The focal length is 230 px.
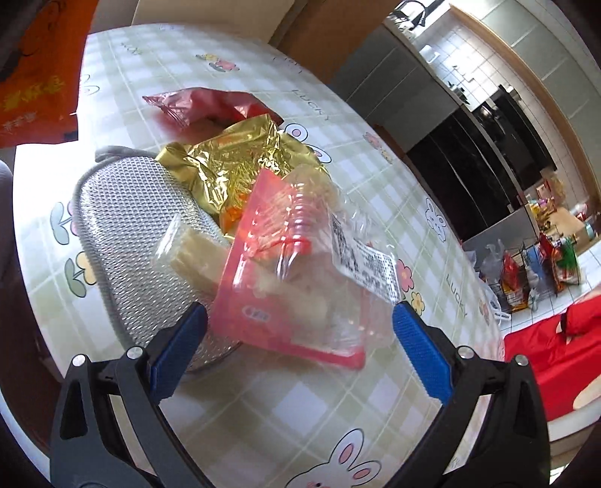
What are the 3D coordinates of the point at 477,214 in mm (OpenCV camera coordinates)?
(1440, -209, 1483)

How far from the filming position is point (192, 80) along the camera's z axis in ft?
0.753

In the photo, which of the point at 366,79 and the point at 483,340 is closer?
the point at 483,340

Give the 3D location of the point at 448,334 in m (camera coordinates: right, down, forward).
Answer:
(0.217, 0.138, 0.270)

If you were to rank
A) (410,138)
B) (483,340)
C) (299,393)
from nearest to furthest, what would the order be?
(299,393)
(483,340)
(410,138)

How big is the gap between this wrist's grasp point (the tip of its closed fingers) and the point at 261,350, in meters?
0.049

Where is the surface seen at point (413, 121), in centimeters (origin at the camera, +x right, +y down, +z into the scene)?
(95.6, -101.8, 161.3)

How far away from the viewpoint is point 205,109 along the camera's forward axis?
17.3 cm

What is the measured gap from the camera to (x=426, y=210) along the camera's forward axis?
40.1cm

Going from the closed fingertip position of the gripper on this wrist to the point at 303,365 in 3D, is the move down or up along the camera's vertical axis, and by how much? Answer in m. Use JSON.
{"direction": "down", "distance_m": 0.055}

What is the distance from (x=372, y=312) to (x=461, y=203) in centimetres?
196.0

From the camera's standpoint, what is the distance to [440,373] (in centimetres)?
6.1

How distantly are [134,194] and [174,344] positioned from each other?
10.4 cm

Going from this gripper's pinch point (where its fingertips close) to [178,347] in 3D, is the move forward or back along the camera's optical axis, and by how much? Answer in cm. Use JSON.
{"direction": "back", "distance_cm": 5.3}

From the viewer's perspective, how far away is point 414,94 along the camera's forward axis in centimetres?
147.5

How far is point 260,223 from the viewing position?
0.137m

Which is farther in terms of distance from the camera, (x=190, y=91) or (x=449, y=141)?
(x=449, y=141)

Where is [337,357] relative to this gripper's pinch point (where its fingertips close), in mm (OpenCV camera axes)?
(26, 49, 24)

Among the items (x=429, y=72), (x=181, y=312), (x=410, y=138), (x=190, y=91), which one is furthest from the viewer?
(x=410, y=138)

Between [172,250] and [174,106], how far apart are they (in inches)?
5.77

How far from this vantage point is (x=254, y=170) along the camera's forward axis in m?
0.186

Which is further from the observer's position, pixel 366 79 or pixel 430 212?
pixel 366 79

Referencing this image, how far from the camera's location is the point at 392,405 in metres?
0.171

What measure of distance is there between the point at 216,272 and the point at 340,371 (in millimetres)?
126

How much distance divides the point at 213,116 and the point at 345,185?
0.175m

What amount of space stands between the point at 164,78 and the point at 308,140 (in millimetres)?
220

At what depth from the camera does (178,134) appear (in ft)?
0.599
